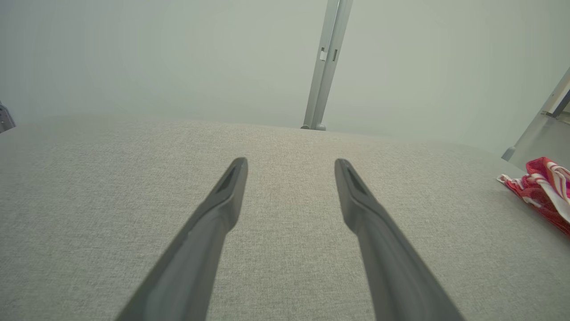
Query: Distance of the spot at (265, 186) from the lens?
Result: 10.9 inches.
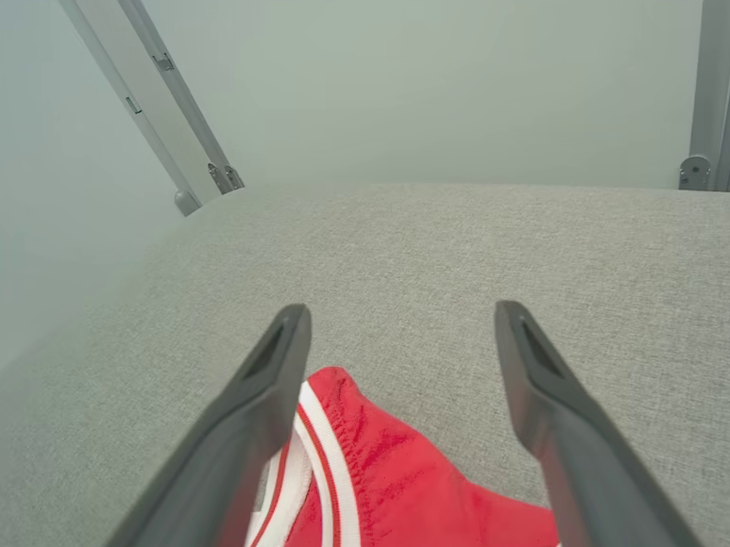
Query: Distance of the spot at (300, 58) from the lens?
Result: 32.9 inches.
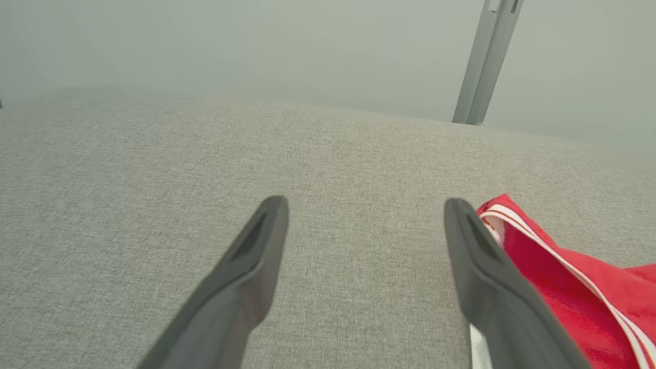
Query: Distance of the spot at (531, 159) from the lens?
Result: 15.6 inches.
